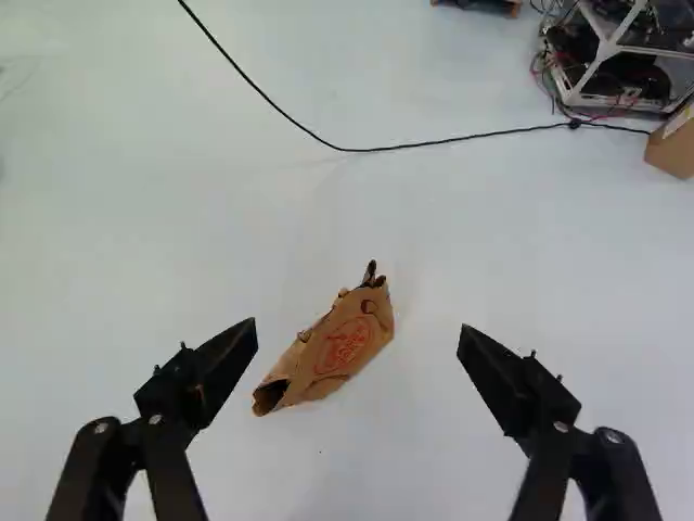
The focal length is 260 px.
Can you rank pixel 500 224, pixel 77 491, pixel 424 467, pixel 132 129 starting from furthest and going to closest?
pixel 132 129
pixel 500 224
pixel 424 467
pixel 77 491

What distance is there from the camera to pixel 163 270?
0.920 m

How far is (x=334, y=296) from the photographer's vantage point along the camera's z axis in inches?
35.03

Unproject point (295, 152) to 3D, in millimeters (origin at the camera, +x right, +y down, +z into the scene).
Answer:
(-266, -520, 1122)

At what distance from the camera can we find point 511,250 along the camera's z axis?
3.167 ft

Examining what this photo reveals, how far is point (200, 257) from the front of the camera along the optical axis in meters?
0.937

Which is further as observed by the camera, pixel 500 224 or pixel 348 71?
pixel 348 71

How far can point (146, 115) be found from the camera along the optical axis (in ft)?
3.945

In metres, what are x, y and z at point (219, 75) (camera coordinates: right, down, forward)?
(-0.702, -1.007, 1.304)

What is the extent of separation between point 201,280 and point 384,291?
683 millimetres

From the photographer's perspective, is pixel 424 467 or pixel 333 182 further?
pixel 333 182

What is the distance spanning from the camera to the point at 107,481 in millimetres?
95

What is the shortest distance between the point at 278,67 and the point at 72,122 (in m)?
1.034

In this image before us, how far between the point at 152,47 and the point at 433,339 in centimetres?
211.2

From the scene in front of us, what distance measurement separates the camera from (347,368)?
0.717 m

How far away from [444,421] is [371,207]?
30.32 inches

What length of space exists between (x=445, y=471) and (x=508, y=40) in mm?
2134

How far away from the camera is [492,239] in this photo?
981 mm

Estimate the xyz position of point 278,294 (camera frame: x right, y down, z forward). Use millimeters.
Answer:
(-270, 78, 890)

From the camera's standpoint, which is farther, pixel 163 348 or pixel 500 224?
pixel 500 224

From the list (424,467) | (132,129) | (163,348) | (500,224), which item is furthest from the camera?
(132,129)

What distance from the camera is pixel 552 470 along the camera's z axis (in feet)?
0.294

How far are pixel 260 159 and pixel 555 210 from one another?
4.074ft
